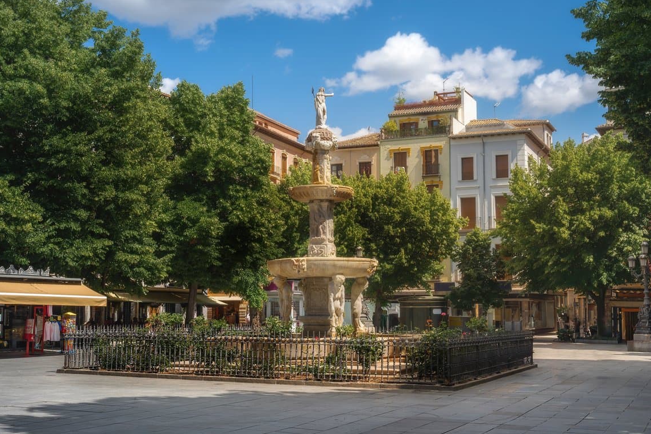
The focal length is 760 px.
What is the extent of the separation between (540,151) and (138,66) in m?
37.4

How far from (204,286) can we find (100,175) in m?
9.18

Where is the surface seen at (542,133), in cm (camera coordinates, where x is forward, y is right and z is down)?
(6113, 1746, -675)

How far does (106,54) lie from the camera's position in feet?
107

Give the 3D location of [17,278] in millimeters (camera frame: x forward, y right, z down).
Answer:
(29347, -11739, 2362)

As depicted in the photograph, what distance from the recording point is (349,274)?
2059 centimetres

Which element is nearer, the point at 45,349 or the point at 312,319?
the point at 312,319

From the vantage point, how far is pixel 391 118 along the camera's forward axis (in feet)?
196

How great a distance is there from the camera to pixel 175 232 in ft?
109

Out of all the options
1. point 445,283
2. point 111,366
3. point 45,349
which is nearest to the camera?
point 111,366

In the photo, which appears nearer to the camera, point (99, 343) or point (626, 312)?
point (99, 343)

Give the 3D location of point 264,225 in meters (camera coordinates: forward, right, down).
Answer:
(34.41, -2.73, 0.40)

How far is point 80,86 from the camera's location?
28.1 meters

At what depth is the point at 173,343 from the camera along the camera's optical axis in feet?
62.0

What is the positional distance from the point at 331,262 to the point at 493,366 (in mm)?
4942

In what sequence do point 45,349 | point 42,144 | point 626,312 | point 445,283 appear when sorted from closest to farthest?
1. point 42,144
2. point 45,349
3. point 626,312
4. point 445,283

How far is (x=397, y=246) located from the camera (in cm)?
4299

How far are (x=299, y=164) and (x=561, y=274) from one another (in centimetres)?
1740

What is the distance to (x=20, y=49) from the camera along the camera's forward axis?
1164 inches

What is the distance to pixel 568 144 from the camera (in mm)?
44694

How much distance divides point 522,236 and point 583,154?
582cm

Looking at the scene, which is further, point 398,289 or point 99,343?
point 398,289

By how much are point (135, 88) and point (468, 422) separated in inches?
858
